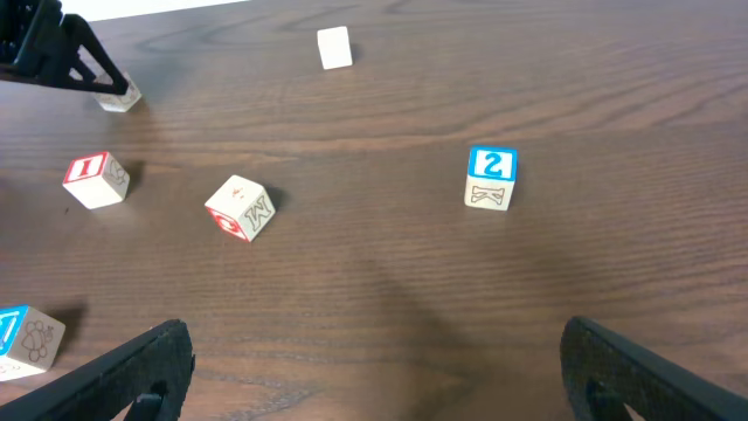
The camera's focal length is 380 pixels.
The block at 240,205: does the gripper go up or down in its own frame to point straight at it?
down
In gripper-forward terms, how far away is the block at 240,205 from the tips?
about 158 mm
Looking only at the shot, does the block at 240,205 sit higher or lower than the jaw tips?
higher
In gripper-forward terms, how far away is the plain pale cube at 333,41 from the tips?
about 349 mm
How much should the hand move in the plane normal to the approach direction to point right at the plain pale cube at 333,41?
left by 40 mm and up by 66 mm
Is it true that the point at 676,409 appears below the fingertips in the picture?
yes
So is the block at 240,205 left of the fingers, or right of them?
left
